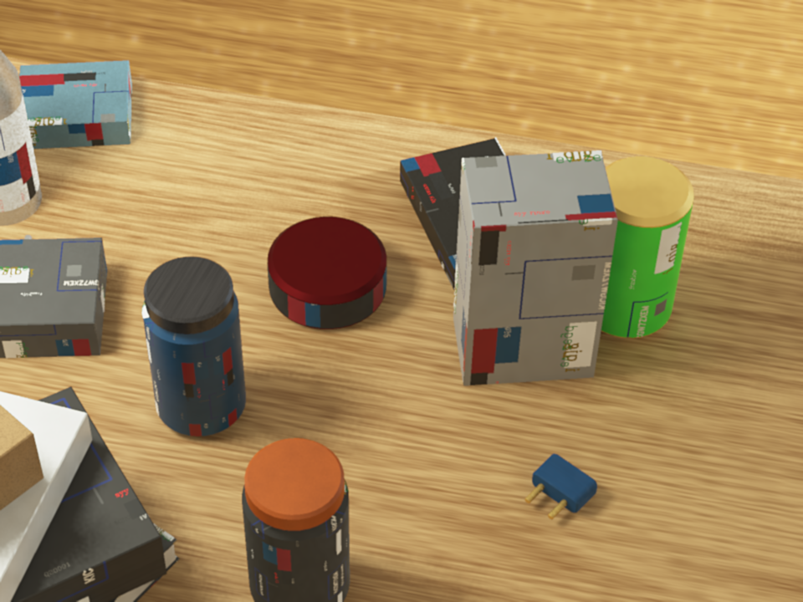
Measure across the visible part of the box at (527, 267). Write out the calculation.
Actual size: about 10.6 cm
Edge pixels: (456, 264), (609, 272)
Size in pixels = sqrt((609 - 456)^2 + (272 - 264)^2) = 153 px
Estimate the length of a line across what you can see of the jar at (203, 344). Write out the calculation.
Actual size: about 6.0 cm
Edge pixels: (148, 352), (241, 339)
Size in pixels = sqrt((241 - 148)^2 + (352 - 339)^2) = 94 px
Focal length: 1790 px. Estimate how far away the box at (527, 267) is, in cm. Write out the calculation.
Distance from the camera = focal length * actual size / size in pixels = 1790 * 10.6 / 153 = 124.0 cm
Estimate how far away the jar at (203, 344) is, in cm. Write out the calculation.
Distance from the camera = focal length * actual size / size in pixels = 1790 * 6.0 / 94 = 114.3 cm
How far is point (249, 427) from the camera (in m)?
1.210
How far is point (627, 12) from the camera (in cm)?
276.4
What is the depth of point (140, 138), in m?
1.394
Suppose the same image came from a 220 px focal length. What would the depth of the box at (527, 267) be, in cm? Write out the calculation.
Distance from the camera = focal length * actual size / size in pixels = 220 * 10.6 / 153 = 15.2 cm
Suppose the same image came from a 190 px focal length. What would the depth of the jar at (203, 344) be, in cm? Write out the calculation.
Distance from the camera = focal length * actual size / size in pixels = 190 * 6.0 / 94 = 12.1 cm
